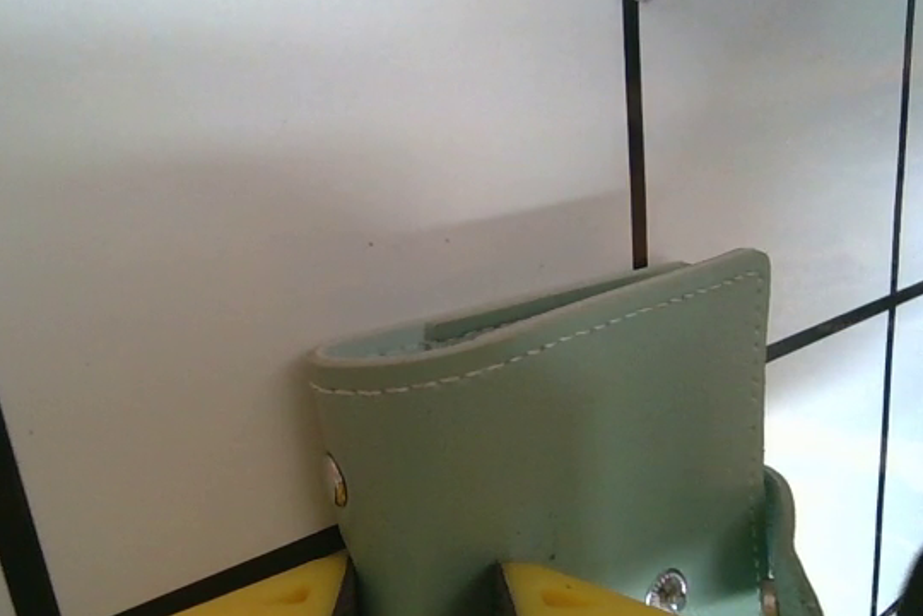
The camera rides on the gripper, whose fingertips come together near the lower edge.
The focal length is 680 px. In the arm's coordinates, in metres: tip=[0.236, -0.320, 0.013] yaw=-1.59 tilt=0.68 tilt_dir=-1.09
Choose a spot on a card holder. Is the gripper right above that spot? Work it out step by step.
Card holder: pixel (558, 445)
Where the gripper would land: (427, 592)
Offset right in the picture ≈ 0.013 m
Offset up in the picture ≈ 0.021 m
Picture right, in the arm's axes = (cos(yaw), sin(yaw)) = (cos(-1.59), sin(-1.59)) = (-0.019, -1.000)
Picture up, in the arm's axes = (-sin(yaw), cos(yaw)) = (1.000, -0.019)
Move = offset right × picture right + offset up × picture up = 0.013 × (-0.019, -1.000) + 0.021 × (1.000, -0.019) = (0.021, -0.013) m
Target = tip + move = (0.236, -0.320) + (0.021, -0.013) = (0.257, -0.333) m
Length of the move = √(0.021² + (-0.013)²) = 0.025 m
Lined up (within 0.02 m)? 0.025 ≥ 0.02, so no
